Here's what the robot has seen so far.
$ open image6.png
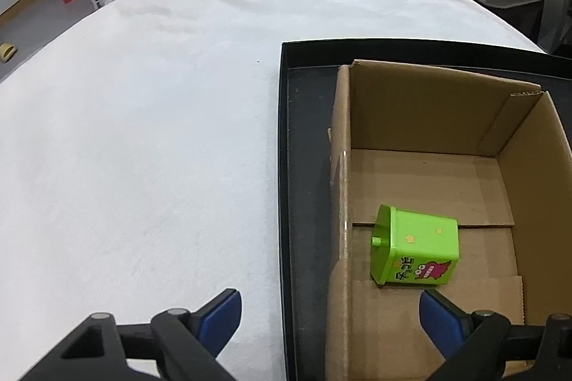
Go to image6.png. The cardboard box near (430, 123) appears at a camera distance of 251 mm.
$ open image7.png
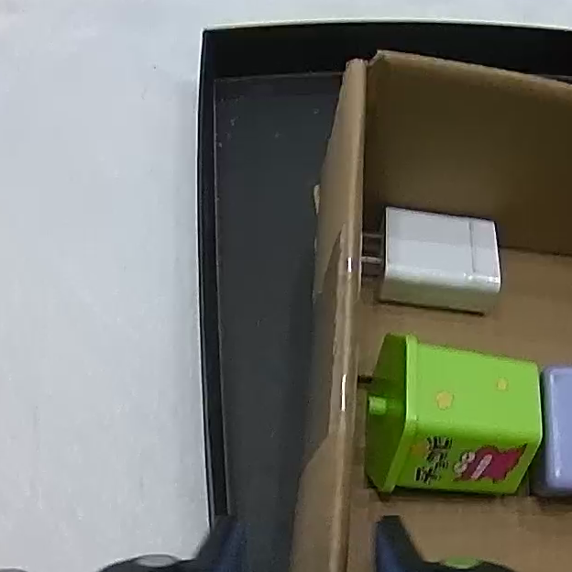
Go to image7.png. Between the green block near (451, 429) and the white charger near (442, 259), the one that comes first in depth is the green block.
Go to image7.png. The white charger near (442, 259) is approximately 45 mm in width.
